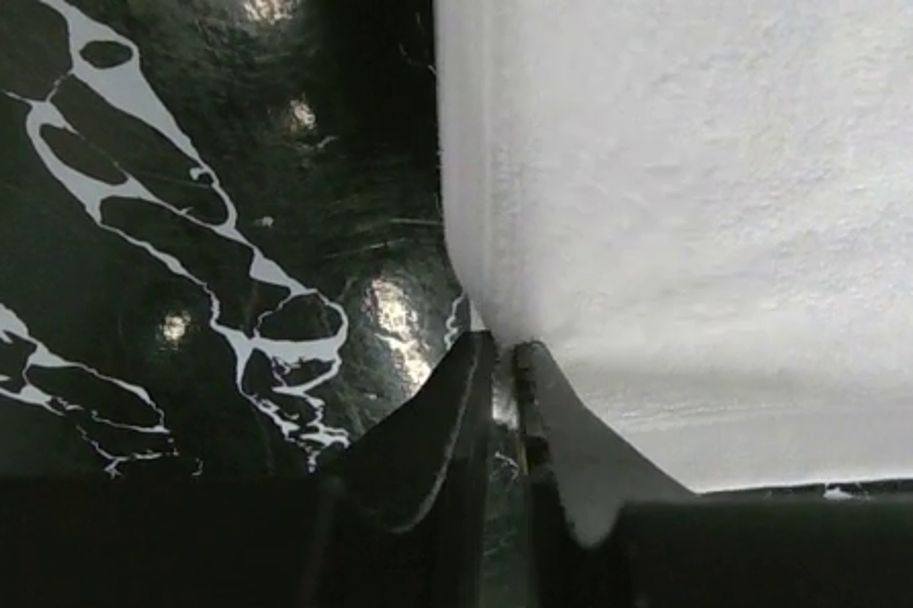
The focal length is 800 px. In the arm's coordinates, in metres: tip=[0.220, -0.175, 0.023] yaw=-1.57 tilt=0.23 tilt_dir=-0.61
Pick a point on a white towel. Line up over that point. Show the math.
White towel: pixel (803, 25)
Going straight down, the gripper lands at: (500, 343)
Error right in the picture ≈ 0.049 m
Error up in the picture ≈ 0.058 m
Picture right, in the arm's axes = (cos(yaw), sin(yaw)) = (cos(-1.57), sin(-1.57)) = (0.001, -1.000)
Picture up, in the arm's axes = (-sin(yaw), cos(yaw)) = (1.000, 0.001)
Move = error right × picture right + error up × picture up = 0.049 × (0.001, -1.000) + 0.058 × (1.000, 0.001) = (0.058, -0.049) m
New position = tip + move = (0.220, -0.175) + (0.058, -0.049) = (0.278, -0.224) m
Length of the move = √(0.058² + (-0.049)²) = 0.076 m
Already lined up (within 0.02 m)? 0.076 ≥ 0.02, so no
